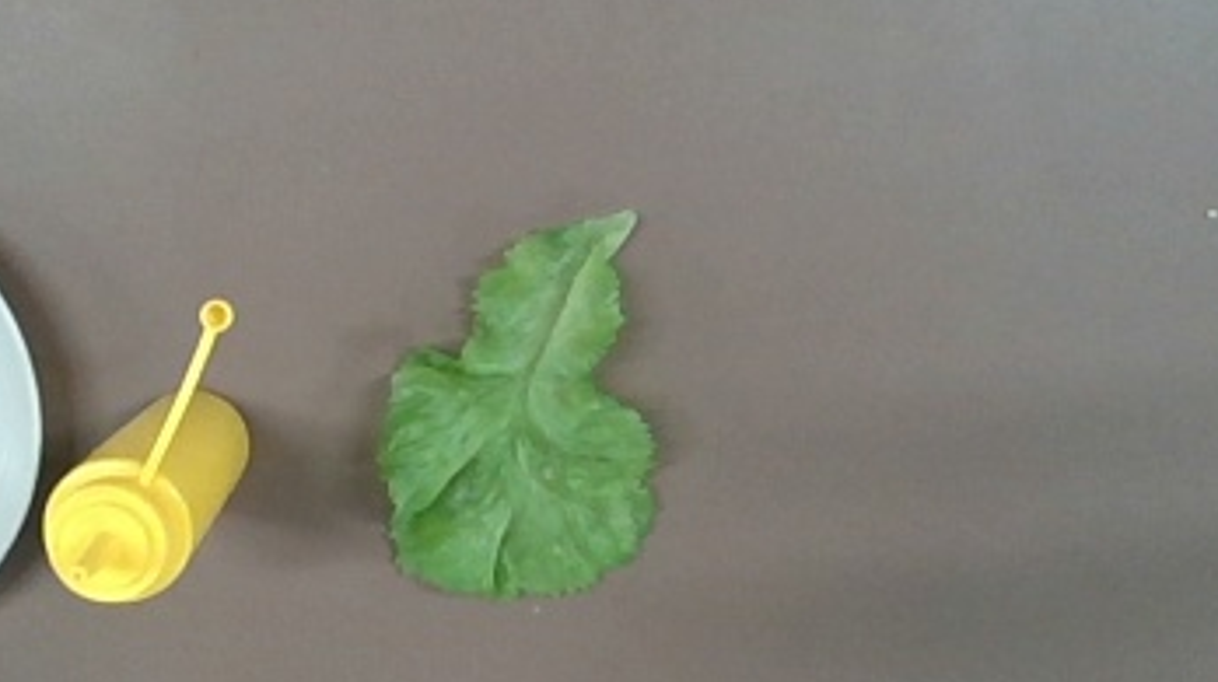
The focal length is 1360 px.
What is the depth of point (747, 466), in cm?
56.7
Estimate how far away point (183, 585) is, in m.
0.577
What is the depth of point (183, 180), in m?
0.549
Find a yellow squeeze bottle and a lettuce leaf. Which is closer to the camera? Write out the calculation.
Yellow squeeze bottle: at (131, 508), depth: about 41.4 cm
Lettuce leaf: at (512, 463), depth: about 55.3 cm
Compare the depths: 41.4 < 55.3
Closer: yellow squeeze bottle
